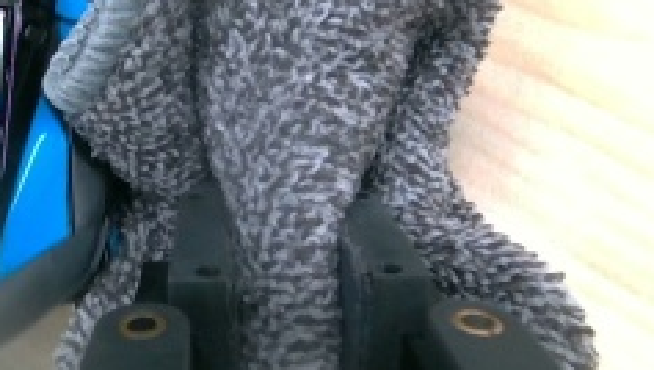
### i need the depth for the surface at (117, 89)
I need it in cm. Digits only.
8.2

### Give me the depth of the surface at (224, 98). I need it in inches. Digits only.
3.1

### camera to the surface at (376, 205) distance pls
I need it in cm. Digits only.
8.0

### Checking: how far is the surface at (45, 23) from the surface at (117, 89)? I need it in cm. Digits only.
3.5

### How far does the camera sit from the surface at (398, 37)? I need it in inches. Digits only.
3.3

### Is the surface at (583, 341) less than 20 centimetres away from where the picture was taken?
Yes.

